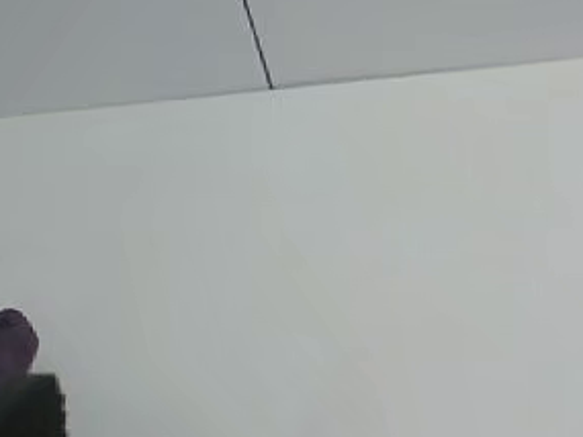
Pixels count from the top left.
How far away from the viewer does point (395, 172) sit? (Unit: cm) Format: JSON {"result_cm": 70.2}
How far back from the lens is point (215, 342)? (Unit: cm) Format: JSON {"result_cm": 61.5}
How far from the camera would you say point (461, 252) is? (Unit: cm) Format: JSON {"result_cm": 63.0}
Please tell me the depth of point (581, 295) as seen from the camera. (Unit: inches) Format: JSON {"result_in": 23.0}
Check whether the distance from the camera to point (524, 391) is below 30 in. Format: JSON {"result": true}
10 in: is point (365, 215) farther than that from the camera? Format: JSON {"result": true}
